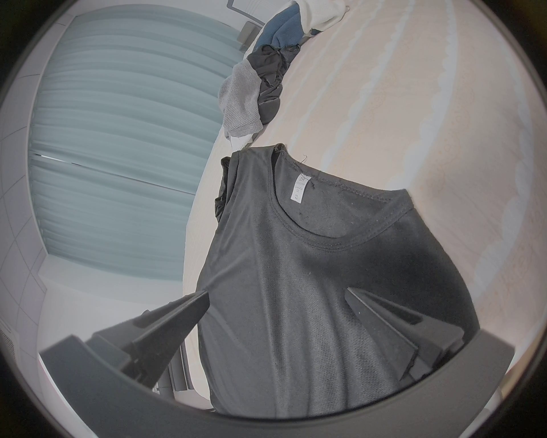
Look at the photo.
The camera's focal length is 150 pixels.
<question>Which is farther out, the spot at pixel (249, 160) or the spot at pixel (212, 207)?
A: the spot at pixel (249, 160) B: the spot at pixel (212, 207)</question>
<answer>B</answer>
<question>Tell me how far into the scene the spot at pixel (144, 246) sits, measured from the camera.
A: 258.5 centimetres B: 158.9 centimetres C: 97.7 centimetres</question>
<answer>B</answer>
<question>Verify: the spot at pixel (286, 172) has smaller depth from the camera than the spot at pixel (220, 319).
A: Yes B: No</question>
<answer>A</answer>
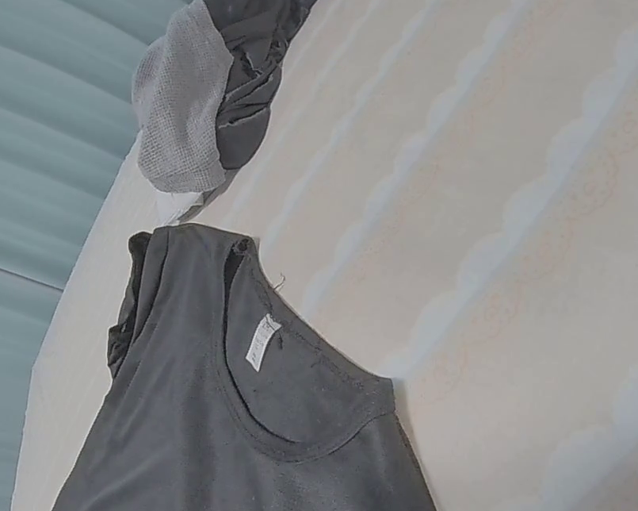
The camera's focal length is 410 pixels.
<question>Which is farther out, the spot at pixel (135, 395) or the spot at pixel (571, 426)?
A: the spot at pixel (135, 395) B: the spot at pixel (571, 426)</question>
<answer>A</answer>
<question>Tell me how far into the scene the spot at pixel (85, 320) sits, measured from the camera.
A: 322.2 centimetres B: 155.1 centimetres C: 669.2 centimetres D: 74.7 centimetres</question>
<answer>D</answer>
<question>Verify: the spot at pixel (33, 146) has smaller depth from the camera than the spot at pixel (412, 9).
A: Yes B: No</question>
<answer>B</answer>
